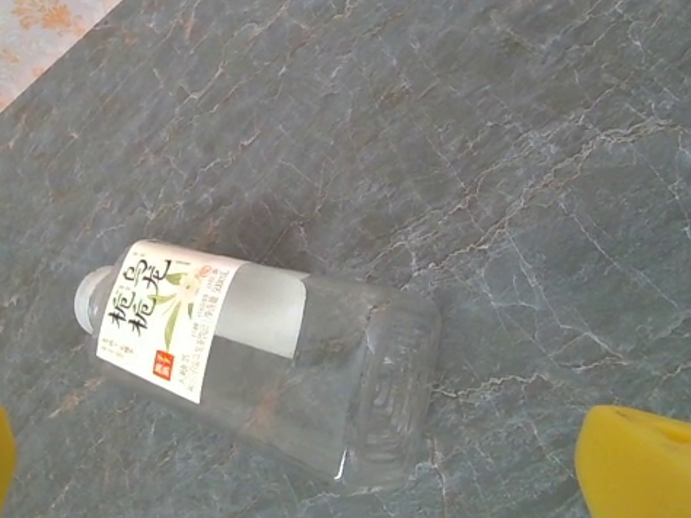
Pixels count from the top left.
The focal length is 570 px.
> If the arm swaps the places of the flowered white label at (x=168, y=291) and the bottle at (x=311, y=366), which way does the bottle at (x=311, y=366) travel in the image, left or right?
left
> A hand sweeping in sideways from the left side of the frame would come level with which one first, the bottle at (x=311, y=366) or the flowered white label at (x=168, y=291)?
the flowered white label
